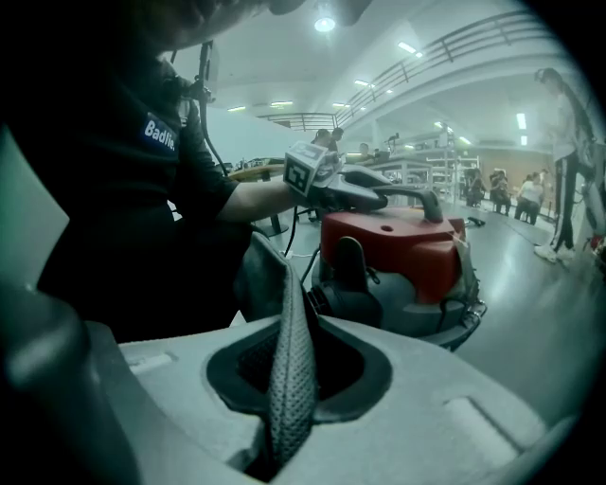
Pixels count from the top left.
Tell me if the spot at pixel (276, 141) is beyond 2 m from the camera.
yes

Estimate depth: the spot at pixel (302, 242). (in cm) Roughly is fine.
around 132 cm

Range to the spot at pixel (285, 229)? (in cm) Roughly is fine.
around 178 cm

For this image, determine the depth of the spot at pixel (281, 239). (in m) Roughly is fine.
around 1.50 m

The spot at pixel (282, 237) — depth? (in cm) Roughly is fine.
around 155 cm

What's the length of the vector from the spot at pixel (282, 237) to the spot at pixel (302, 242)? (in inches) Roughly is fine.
around 13 in

